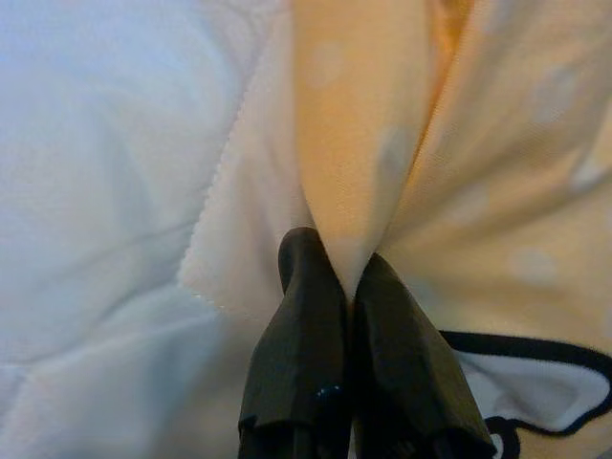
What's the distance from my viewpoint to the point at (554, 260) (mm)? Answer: Maybe 98 mm.
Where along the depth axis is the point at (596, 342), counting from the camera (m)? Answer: Somewhere near 0.099 m.
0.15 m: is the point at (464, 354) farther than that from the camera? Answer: Nope
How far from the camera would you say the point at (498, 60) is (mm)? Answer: Approximately 83 mm.
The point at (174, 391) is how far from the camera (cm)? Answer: Its depth is about 8.8 cm.
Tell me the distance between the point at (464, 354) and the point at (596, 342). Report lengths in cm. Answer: Approximately 3.4 cm.
